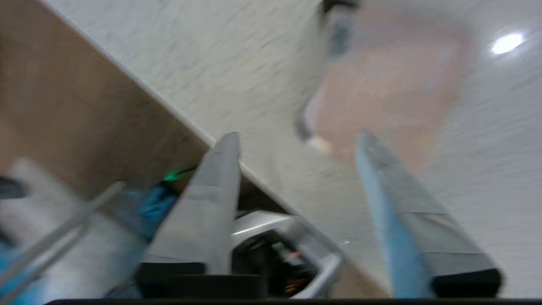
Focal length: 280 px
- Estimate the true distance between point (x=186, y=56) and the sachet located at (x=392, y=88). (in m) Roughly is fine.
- 0.14 m
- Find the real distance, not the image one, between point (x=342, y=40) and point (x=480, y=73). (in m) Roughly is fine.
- Around 0.09 m, point to point.
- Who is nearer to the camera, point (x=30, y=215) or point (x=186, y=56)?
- Point (x=186, y=56) is nearer.
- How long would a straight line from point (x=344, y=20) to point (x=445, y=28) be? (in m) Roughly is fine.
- Approximately 0.06 m.
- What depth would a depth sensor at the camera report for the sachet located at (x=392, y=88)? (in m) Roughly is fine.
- About 0.18 m from the camera.
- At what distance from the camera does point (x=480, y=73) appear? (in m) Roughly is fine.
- Estimated at 0.17 m.
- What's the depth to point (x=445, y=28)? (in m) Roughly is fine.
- Its depth is about 0.16 m.
